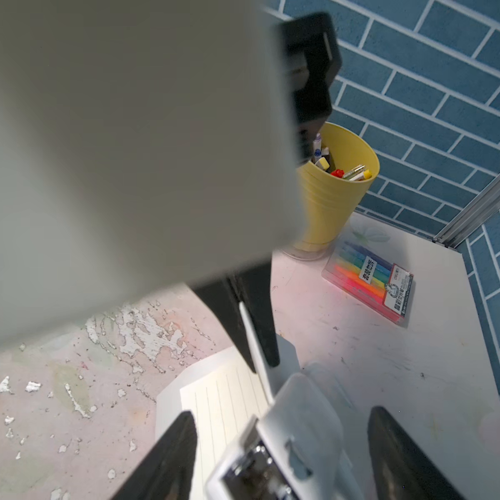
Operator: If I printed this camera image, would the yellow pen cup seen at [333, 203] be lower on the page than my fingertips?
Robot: No.
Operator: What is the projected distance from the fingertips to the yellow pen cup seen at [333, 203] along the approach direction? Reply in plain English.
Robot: The approach depth from the fingertips to the yellow pen cup seen at [333, 203] is about 27.8 cm.
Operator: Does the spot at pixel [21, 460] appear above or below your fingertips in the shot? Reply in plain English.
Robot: In the shot, the spot at pixel [21, 460] is below the fingertips.
